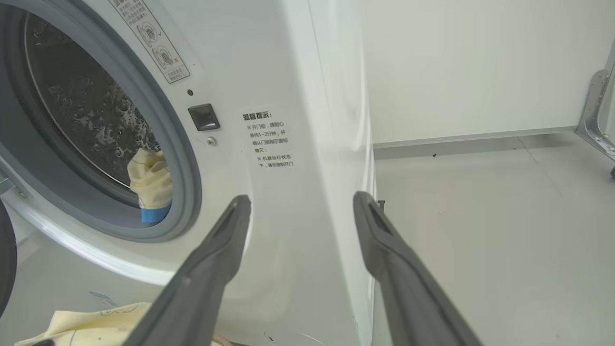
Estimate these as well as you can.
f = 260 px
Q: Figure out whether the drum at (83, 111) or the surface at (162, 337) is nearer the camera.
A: The surface at (162, 337).
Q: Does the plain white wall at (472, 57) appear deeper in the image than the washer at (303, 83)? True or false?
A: True.
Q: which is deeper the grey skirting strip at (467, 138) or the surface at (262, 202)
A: The grey skirting strip at (467, 138).
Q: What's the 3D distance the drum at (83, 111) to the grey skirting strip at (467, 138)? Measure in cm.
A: About 95.6 centimetres.
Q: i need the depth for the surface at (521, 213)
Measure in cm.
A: About 64.3 centimetres.
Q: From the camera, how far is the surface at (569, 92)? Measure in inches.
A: About 26.6 inches.
